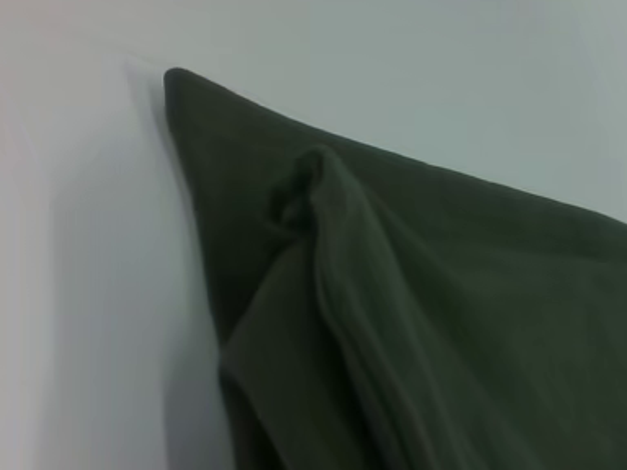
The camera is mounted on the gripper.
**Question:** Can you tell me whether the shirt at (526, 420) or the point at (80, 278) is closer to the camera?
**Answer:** the point at (80, 278)

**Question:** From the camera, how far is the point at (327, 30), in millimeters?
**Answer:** 385 millimeters

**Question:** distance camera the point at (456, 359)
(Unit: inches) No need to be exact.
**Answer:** 12 inches

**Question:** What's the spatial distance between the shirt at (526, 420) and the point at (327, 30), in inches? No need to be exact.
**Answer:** 7 inches

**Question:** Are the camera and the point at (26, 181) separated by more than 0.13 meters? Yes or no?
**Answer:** yes

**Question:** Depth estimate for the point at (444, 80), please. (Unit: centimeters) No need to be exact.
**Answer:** 41 centimeters

